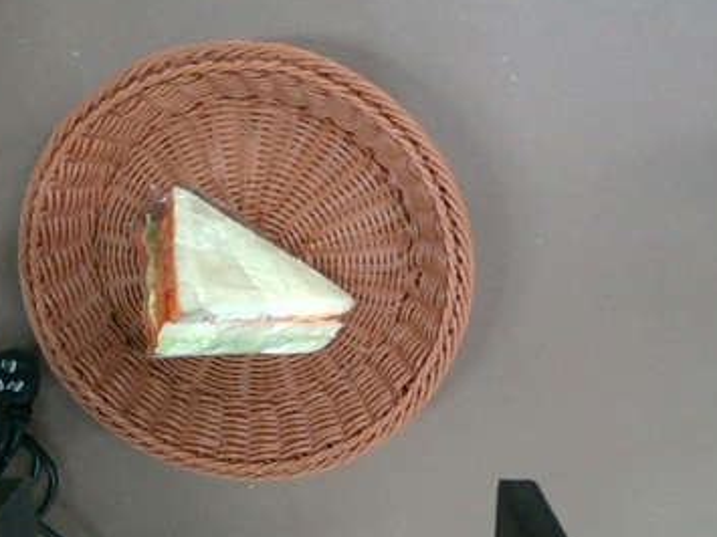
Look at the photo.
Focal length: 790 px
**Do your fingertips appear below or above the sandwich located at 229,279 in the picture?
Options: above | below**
below

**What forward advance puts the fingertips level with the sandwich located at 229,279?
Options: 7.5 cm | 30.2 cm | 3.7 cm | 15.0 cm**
30.2 cm

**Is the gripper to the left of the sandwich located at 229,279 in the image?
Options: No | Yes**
No

